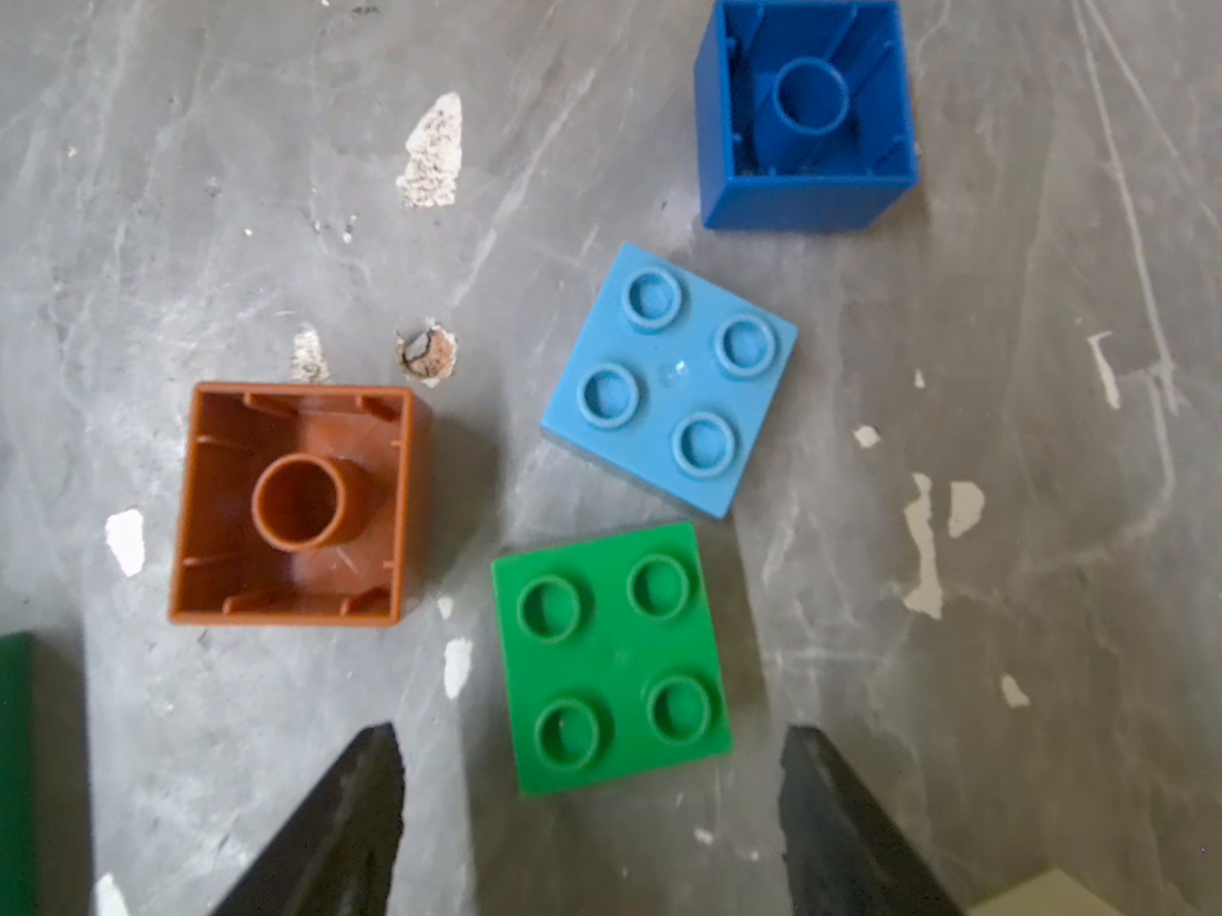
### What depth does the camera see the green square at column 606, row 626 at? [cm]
~10.6 centimetres.

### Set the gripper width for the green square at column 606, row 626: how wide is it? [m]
~0.032 metres.

